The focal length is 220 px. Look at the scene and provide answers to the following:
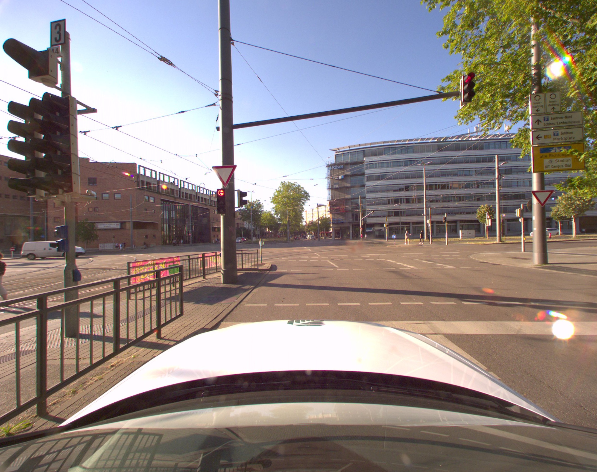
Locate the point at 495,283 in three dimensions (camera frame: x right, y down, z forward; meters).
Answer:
(5.96, 1.48, 6.91)

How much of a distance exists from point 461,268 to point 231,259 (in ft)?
31.2

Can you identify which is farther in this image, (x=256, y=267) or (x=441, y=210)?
(x=441, y=210)

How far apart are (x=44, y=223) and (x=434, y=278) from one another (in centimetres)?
8430

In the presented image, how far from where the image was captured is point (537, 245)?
20.9m

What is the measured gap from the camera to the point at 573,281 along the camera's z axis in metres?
6.87

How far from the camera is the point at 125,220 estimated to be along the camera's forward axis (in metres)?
52.8

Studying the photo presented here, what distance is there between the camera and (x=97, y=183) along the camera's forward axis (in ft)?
171

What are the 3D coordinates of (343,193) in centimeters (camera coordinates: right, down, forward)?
(1162, -1140, 6335)

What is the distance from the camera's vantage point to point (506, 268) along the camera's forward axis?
9.55m

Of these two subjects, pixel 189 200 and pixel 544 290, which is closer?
pixel 544 290

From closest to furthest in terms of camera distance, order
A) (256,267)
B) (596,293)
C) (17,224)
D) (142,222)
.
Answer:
(596,293), (256,267), (142,222), (17,224)

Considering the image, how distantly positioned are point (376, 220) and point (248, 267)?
2132 inches

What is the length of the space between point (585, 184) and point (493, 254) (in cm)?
696

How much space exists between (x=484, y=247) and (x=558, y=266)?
12876 millimetres

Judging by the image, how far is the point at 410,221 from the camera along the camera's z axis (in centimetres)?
5830

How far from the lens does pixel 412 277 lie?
7.90m

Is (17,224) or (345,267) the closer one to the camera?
(345,267)

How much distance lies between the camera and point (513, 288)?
20.5ft

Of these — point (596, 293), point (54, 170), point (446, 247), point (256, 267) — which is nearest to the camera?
point (54, 170)

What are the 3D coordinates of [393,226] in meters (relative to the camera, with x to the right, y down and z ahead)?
(24.26, -2.11, 59.95)

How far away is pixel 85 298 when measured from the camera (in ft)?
21.0

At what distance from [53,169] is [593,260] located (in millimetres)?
18532
